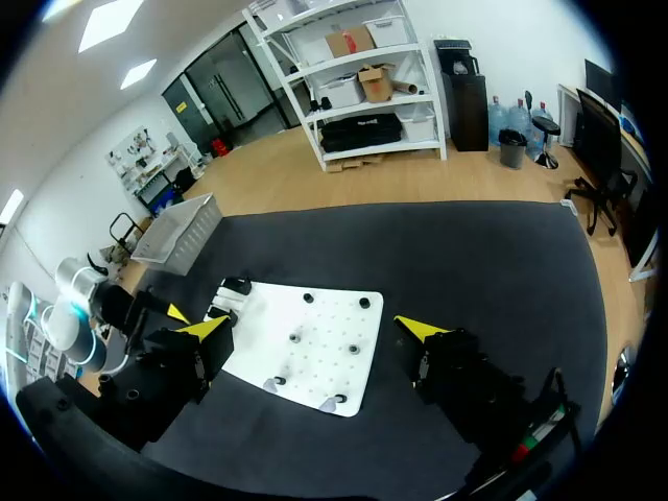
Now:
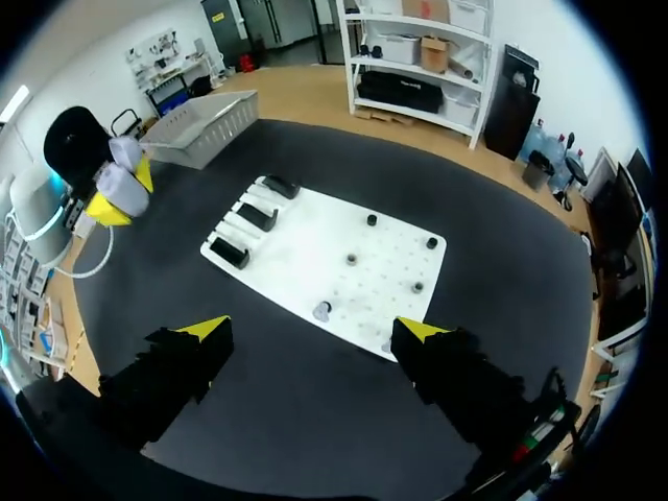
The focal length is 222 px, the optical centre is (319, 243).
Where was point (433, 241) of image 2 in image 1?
[366, 301]
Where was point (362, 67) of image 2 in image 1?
[320, 122]
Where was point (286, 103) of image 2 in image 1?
[264, 179]
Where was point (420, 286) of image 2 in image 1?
[354, 348]
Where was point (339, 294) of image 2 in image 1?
[290, 368]
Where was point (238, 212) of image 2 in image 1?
[209, 314]
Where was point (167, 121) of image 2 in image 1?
[153, 230]
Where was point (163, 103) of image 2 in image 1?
[153, 202]
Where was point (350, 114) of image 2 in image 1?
[323, 172]
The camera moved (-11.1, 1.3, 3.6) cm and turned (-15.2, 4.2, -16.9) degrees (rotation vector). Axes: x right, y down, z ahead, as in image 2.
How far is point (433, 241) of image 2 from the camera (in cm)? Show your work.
Match in image 1: (366, 301)
Lens distortion: too large to triangulate
Estimated depth: about 23.8 cm
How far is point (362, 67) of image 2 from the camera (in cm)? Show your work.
Match in image 1: (320, 122)
Lens distortion: too large to triangulate
Estimated depth: about 167.2 cm
